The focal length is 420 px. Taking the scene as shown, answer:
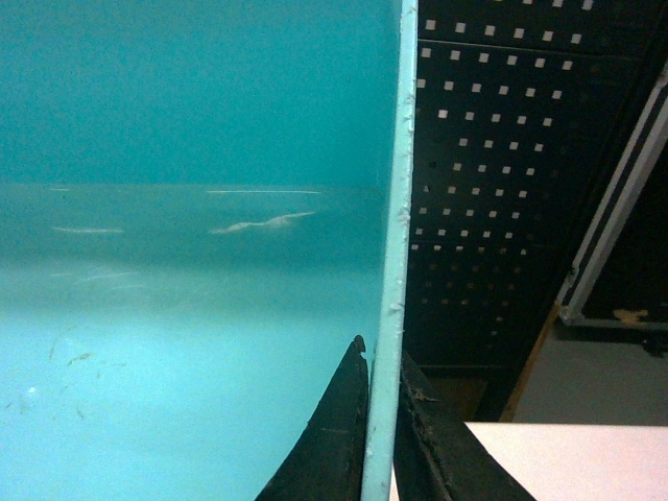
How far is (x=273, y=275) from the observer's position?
0.178m

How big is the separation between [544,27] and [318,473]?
56.0cm

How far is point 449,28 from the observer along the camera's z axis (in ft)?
1.676

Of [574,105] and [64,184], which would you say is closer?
[64,184]

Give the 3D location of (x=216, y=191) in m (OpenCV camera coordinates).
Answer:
(-0.059, -0.032, 0.197)

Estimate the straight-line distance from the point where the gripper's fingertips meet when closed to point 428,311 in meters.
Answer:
0.689

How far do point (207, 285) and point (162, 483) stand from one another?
0.249 ft

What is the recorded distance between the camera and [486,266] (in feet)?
2.363

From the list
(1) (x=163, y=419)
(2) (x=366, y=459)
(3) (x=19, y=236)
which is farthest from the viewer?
(3) (x=19, y=236)

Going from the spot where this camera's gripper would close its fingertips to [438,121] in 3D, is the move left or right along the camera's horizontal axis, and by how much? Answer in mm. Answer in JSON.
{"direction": "right", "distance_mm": 126}

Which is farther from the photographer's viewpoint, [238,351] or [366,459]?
[238,351]

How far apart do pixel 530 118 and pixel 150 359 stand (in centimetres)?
58.7

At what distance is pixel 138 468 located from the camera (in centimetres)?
15.3

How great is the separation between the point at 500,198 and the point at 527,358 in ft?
1.114

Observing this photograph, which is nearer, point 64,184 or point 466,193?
point 64,184

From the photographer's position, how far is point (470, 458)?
0.220ft

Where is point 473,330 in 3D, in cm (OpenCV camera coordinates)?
(25.3, 13.5, 79.9)

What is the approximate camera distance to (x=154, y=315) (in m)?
0.175

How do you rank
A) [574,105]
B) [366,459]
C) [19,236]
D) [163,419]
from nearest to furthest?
[366,459] < [163,419] < [19,236] < [574,105]

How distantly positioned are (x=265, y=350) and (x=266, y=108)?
96mm

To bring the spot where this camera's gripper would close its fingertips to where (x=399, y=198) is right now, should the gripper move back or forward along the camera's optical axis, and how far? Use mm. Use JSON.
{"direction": "back", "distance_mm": 25}

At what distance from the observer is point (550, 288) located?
74.7 centimetres

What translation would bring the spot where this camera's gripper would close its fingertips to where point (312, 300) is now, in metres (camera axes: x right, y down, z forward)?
(-0.021, -0.006, 0.071)

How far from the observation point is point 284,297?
17.4cm

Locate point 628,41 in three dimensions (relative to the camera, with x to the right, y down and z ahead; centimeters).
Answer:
(33.5, -25.5, 48.3)

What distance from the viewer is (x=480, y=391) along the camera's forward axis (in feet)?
2.646

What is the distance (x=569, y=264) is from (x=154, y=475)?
0.701 meters
